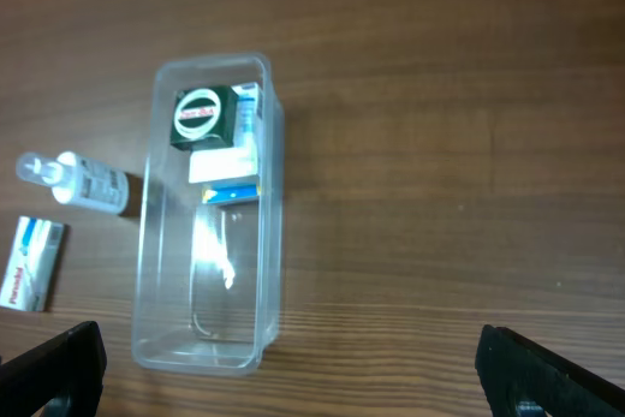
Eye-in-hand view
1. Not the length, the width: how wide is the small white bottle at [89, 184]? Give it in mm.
56 millimeters
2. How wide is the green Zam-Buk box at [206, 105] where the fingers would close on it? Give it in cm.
6.7 centimeters
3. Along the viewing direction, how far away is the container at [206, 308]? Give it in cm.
46.7 centimeters
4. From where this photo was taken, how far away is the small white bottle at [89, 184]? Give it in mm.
449 millimeters
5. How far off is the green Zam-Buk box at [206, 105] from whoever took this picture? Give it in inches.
15.9 inches
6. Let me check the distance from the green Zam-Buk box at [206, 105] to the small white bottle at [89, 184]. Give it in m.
0.173 meters
